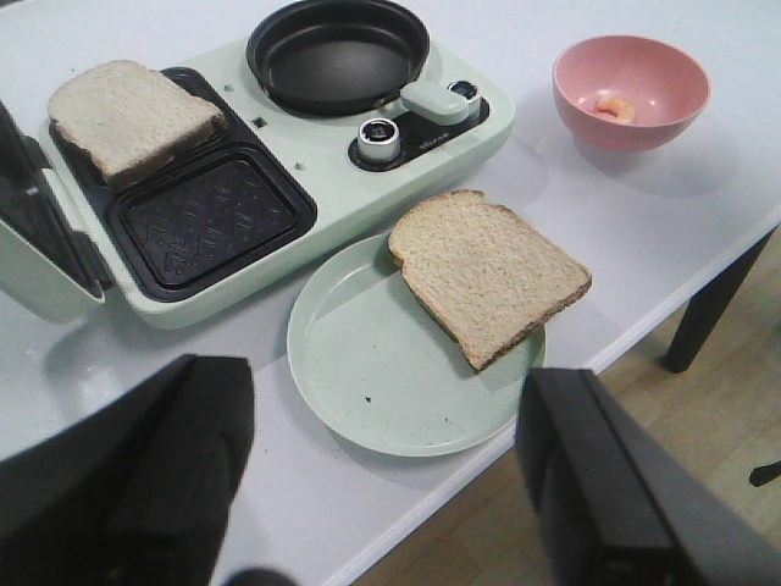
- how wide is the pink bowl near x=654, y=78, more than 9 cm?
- yes
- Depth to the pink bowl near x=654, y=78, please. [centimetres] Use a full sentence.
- The estimated depth of the pink bowl near x=654, y=78 from the camera is 57.5 cm.
